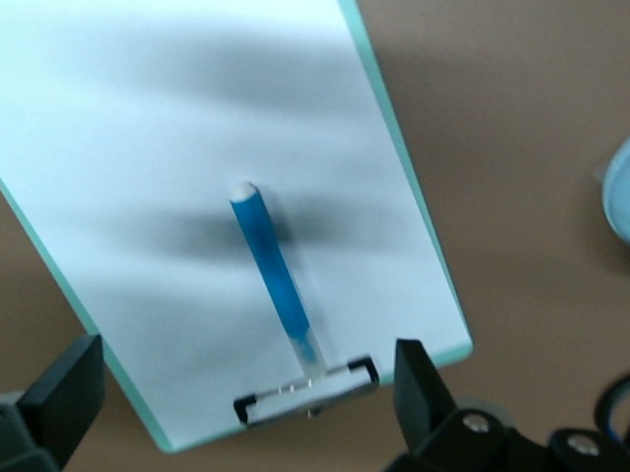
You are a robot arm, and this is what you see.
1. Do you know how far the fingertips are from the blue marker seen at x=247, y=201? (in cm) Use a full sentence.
The gap from the gripper tips to the blue marker seen at x=247, y=201 is around 11.7 centimeters.
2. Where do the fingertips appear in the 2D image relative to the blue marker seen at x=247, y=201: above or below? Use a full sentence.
The fingertips appear below the blue marker seen at x=247, y=201 in the 2D image.
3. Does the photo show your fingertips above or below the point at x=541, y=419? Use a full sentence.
The fingertips appear above the point at x=541, y=419 in the photo.
